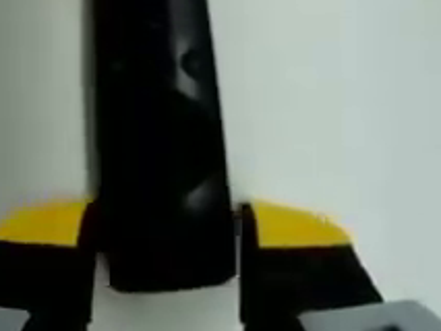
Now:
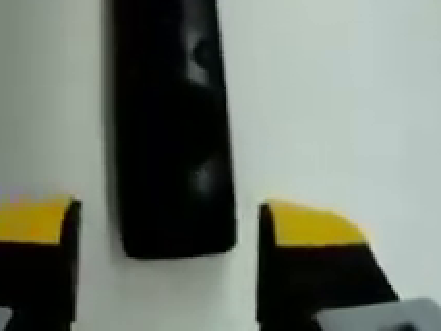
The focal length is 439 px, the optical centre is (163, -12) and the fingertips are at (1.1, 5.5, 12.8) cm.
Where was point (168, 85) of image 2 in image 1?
[156, 95]
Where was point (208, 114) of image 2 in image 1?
[202, 133]
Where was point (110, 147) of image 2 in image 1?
[93, 161]
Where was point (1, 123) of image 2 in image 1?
out of view
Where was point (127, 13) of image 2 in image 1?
[109, 17]
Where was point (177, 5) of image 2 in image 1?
[163, 8]
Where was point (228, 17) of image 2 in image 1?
[220, 21]
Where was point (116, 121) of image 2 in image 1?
[101, 131]
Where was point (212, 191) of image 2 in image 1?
[206, 207]
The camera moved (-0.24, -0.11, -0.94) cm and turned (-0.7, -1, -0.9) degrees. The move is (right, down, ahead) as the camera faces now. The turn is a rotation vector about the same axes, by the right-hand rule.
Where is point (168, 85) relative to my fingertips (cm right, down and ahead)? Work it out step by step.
Same point in image 1: (156, 95)
Lens distortion: small
Corrected for the turn = (156, 95) rotated by (0.7, 1, 0.9) degrees = (162, 89)
Shift in x = 162 - 168 = -6 px, too small to triangulate
Depth: about 13.7 cm
Right of the camera = (x - centre x) * depth / focal length = (168 - 163) * 13.7 / 439 = 0.2 cm
Down from the camera = (y - centre y) * depth / focal length = (85 - (-12)) * 13.7 / 439 = 3.0 cm
Offset = (right, down, depth) - fingertips = (0.2, 3.0, 13.7) - (1.1, 5.5, 12.8) = (-0.9, -2.5, 0.9) cm
Is that point where the fingertips would close? no
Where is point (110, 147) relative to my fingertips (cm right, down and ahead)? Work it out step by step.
Same point in image 1: (93, 161)
Lens distortion: too large to triangulate
Depth: about 14.2 cm
Right of the camera: about -1.8 cm
Down from the camera: about 5.4 cm
Offset = (right, down, depth) - fingertips = (-1.8, 5.4, 14.2) - (1.1, 5.5, 12.8) = (-2.9, -0.1, 1.4) cm
Is that point where the fingertips would close? maybe
